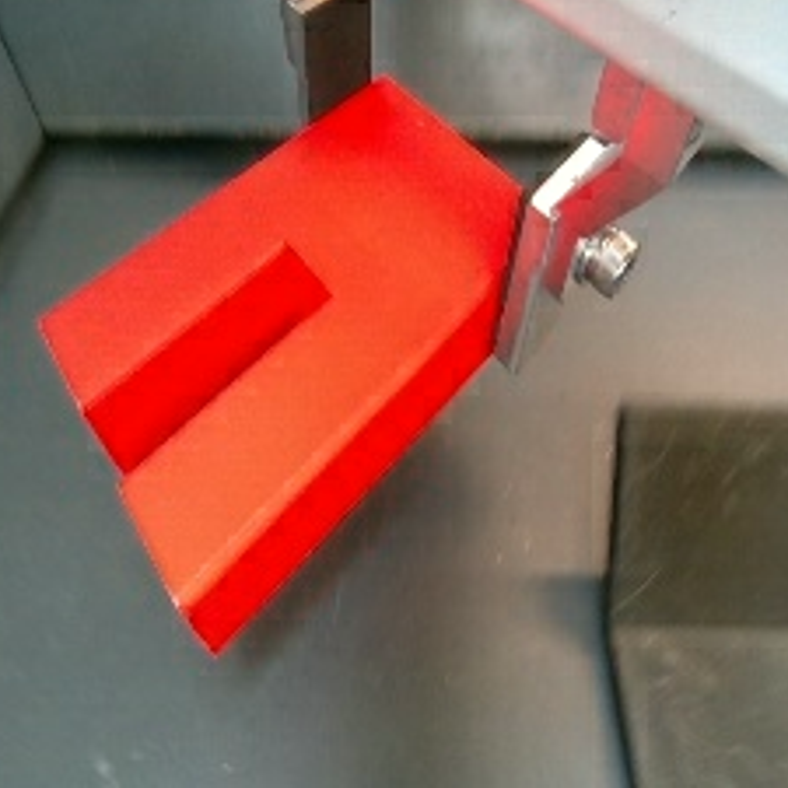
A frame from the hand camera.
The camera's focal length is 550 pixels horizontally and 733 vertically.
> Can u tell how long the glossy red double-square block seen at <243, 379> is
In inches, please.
~4.2 in
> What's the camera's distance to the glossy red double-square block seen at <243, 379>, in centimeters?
~11.7 cm
